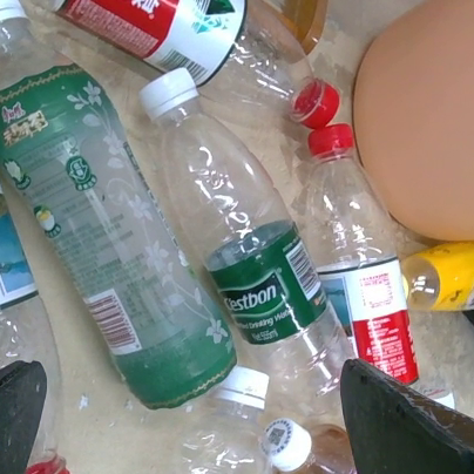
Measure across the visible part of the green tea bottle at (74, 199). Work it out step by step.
True size ≈ 5.3 cm
Edges: (39, 218), (138, 167)
Size in pixels = √((138 − 39)² + (218 − 167)²) = 111 px
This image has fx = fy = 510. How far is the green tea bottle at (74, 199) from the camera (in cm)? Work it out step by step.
Distance from the camera = focal length × true size ÷ size in pixels = 510 × 5.3 ÷ 111 = 24.4 cm
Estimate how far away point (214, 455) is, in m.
0.29
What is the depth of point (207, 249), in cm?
29.7
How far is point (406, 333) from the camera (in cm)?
35.9
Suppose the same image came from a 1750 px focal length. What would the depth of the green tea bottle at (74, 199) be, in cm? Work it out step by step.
Distance from the camera = focal length × true size ÷ size in pixels = 1750 × 5.3 ÷ 111 = 83.6 cm
